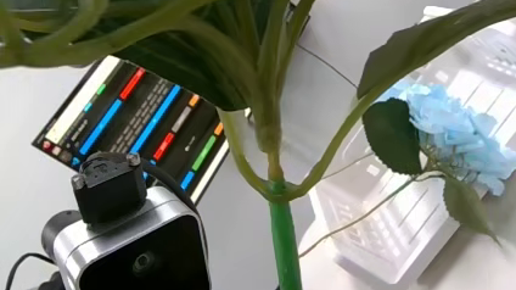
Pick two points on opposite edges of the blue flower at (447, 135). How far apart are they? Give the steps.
Actual span: about 7.9 cm
Opposite edges: (432, 161), (465, 107)
Span in the image = sqrt((465 - 432)^2 + (161 - 107)^2) = 63 px
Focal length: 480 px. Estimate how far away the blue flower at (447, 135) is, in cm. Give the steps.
Depth = focal length * actual span / span in the image = 480 * 7.9 / 63 = 60.2 cm
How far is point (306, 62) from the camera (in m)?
2.363
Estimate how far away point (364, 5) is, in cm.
233.8
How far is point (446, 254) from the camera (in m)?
0.613
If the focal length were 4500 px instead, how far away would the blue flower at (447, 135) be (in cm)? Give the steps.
Depth = focal length * actual span / span in the image = 4500 * 7.9 / 63 = 564.3 cm
